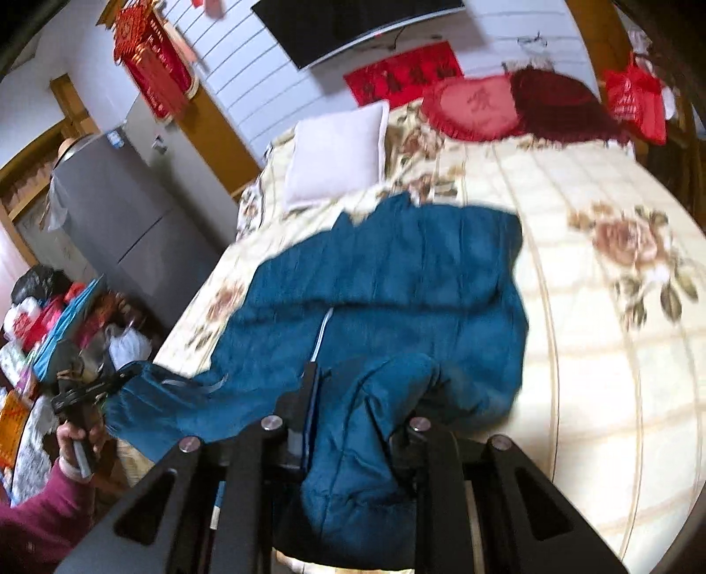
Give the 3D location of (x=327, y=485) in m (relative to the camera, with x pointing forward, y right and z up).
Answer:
(0.071, -0.004, -0.058)

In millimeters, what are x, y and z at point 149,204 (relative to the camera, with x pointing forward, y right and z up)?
(1183, -1091, 553)

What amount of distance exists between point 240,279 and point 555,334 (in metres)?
0.769

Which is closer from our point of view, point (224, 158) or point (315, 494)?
point (315, 494)

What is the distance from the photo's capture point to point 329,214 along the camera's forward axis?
0.779m

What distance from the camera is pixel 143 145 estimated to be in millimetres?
1333

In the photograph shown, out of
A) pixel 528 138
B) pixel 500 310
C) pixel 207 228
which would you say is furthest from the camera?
pixel 207 228

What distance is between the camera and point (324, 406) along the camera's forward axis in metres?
0.099

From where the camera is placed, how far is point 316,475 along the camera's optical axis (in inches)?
2.89

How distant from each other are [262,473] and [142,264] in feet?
5.033

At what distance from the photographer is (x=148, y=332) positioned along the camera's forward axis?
123.3 centimetres

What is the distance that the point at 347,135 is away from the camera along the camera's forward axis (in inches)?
31.79

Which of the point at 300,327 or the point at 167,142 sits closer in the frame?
the point at 300,327

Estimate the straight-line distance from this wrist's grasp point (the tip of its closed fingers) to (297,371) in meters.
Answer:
0.258

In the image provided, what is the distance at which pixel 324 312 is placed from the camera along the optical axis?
0.431 m

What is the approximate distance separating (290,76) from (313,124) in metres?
0.365

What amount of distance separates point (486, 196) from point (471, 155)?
0.380m

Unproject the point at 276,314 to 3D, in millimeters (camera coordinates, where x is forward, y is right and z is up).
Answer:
(480, -117, -23)

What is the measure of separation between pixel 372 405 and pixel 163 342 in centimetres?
159.2

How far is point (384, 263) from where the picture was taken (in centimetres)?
38.4

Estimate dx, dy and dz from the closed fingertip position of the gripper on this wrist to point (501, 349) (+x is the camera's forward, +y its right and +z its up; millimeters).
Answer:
(110, 164, -13)

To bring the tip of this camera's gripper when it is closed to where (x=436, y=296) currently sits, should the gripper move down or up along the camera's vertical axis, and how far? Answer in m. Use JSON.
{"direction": "up", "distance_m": 0.043}

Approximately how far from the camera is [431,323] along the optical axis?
0.310 m

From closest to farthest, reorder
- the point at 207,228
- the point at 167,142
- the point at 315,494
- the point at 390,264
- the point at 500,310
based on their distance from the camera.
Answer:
1. the point at 315,494
2. the point at 500,310
3. the point at 390,264
4. the point at 167,142
5. the point at 207,228

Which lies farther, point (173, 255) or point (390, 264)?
point (173, 255)

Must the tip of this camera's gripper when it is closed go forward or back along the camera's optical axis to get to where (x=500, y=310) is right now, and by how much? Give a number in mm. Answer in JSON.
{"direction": "forward", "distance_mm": 135}

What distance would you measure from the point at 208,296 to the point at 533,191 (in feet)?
3.083
